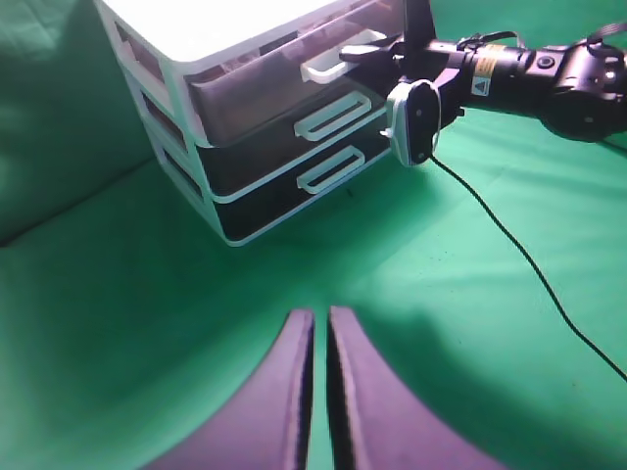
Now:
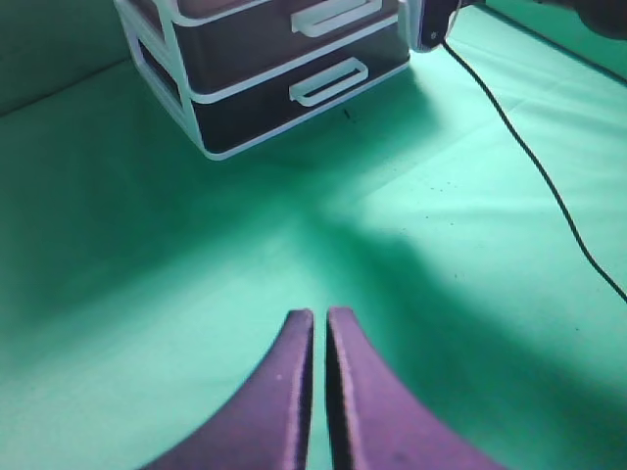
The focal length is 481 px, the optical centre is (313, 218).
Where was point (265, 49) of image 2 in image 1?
[273, 153]
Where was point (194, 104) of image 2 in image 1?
[215, 203]
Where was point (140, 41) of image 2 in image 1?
[164, 149]
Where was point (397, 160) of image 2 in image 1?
[397, 233]
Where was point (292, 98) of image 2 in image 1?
[299, 186]
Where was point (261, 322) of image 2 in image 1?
hidden
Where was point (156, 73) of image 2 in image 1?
[178, 172]
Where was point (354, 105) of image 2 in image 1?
[355, 184]
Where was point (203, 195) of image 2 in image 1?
[227, 280]
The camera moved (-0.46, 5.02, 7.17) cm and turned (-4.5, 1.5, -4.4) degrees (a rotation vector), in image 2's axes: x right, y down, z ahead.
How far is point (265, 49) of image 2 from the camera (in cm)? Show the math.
In image 1: (273, 153)
Lens distortion: small
With the camera's turn undone = (273, 153) rotated by (4.5, -1.5, 4.4) degrees = (266, 110)
Disparity in y = 110 - 49 = 61 px
Pixels from centre = 110 - 218 = -108 px
Depth = (focal length × move down - pixels from centre × move ahead) / disparity = (481 × 5.02 - (-108) × 7.17) / 61 = (2414.62 - (-774.36)) / 61 = 3188.98 / 61 = 52.3 cm
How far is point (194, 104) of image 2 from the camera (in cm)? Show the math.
In image 1: (215, 203)
Lens distortion: small
With the camera's turn undone = (215, 203) rotated by (4.5, -1.5, 4.4) degrees = (204, 157)
Disparity in y = 157 - 104 = 53 px
Pixels from centre = 157 - 218 = -61 px
Depth = (focal length × move down - pixels from centre × move ahead) / disparity = (481 × 5.02 - (-61) × 7.17) / 53 = (2414.62 - (-437.37)) / 53 = 2851.99 / 53 = 53.8 cm
